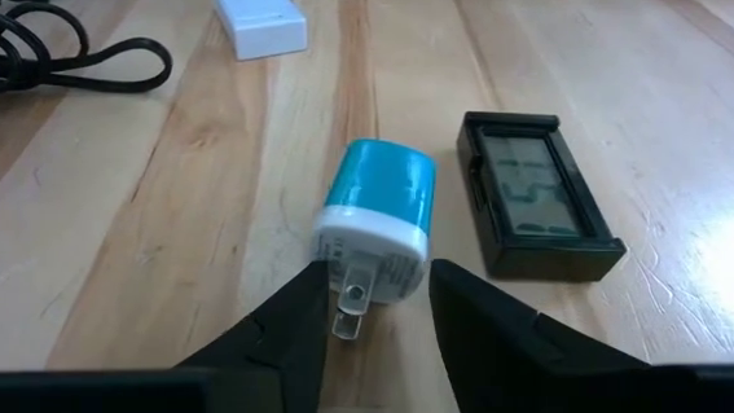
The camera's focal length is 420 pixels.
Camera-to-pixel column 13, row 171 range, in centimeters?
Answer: 14.0 cm
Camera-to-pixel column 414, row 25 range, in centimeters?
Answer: 23.4 cm
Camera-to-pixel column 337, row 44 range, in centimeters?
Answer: 21.4 cm
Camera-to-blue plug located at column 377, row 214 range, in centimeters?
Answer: 10.0 cm
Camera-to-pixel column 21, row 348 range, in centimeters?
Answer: 10.1 cm
